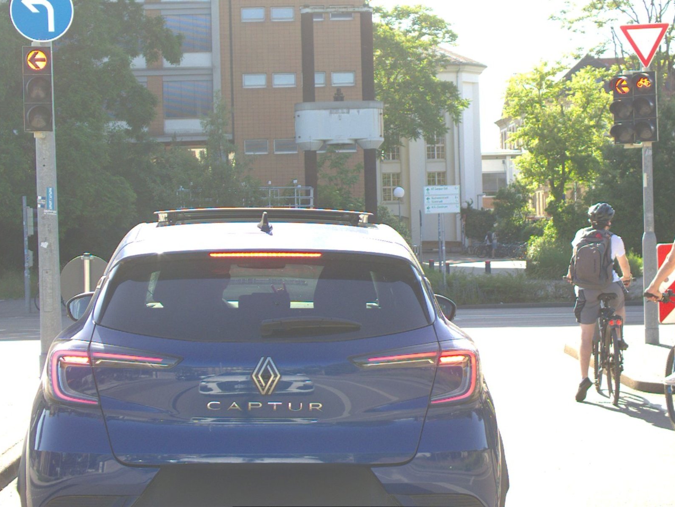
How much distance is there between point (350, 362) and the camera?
16.1 ft

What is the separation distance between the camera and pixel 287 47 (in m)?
79.5

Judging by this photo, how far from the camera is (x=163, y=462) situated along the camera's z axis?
484 cm

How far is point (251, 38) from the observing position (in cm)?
7937

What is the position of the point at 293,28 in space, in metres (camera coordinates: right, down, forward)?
(-2.39, -12.27, 79.37)

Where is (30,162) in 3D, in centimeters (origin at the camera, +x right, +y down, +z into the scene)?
(-1091, -323, 5123)

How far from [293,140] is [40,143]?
92.5 feet

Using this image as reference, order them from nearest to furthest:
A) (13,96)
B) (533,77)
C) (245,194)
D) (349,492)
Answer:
(349,492) < (245,194) < (13,96) < (533,77)

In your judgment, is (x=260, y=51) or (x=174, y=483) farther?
(x=260, y=51)

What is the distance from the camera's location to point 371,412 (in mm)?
4873

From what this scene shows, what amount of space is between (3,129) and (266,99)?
1127 inches

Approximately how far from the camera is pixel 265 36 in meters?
79.4

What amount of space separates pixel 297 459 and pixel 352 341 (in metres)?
0.44

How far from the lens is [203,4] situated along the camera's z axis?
79.3m

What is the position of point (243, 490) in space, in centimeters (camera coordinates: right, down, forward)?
(-32, 80, 495)

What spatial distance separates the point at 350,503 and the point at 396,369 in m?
0.48

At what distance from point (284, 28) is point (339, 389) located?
7562 centimetres

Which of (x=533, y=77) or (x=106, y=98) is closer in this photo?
(x=106, y=98)

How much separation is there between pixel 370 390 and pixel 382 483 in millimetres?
310

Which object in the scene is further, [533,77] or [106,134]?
[533,77]

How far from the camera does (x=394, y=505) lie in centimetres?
484

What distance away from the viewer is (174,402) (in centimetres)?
485

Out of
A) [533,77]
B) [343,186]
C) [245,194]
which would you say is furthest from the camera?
[533,77]
